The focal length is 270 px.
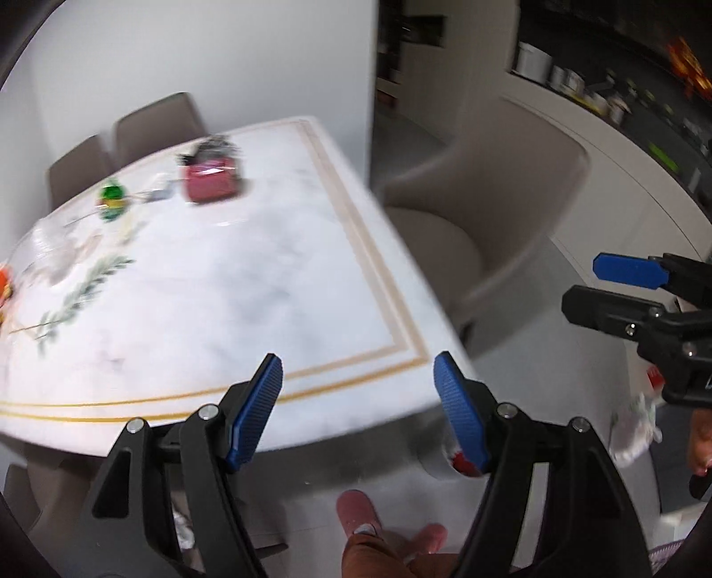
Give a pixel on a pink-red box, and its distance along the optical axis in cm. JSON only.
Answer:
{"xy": [212, 180], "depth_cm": 35.3}

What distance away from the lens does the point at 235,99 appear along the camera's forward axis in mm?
912

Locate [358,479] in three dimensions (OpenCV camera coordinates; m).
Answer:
(0.003, 0.627, 0.738)

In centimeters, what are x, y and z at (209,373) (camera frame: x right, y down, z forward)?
(-13.7, 7.9, 22.0)

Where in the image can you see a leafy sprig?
[85, 294]

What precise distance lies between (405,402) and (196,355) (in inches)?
7.90

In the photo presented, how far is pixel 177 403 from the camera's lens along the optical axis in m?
0.198

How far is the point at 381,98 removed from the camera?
10.629 feet

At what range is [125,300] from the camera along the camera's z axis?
0.264 m

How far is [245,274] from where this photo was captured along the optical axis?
295 mm

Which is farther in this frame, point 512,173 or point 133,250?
point 512,173

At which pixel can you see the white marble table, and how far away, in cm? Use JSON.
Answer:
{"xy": [249, 285], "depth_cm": 28.5}

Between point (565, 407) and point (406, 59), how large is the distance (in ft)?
11.674

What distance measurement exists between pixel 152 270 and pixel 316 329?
0.253 m

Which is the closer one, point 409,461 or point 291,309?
point 291,309

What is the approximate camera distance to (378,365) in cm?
23.4

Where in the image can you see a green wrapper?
(111, 198)

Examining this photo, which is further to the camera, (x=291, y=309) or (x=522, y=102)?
(x=522, y=102)

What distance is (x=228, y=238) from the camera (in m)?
0.332

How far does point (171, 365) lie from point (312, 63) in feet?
4.156

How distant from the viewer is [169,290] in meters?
0.277
